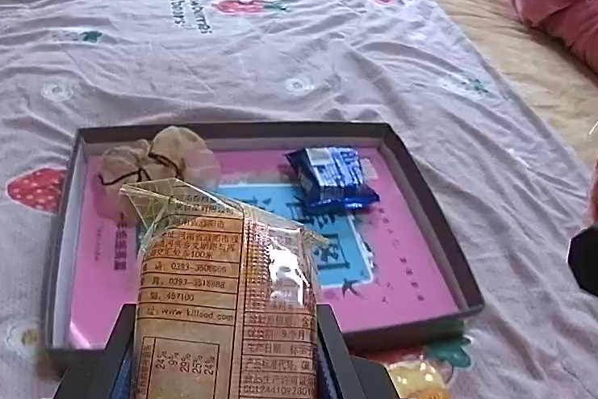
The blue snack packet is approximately 5.8 centimeters in width.
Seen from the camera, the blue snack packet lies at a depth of 42.3 centimeters.
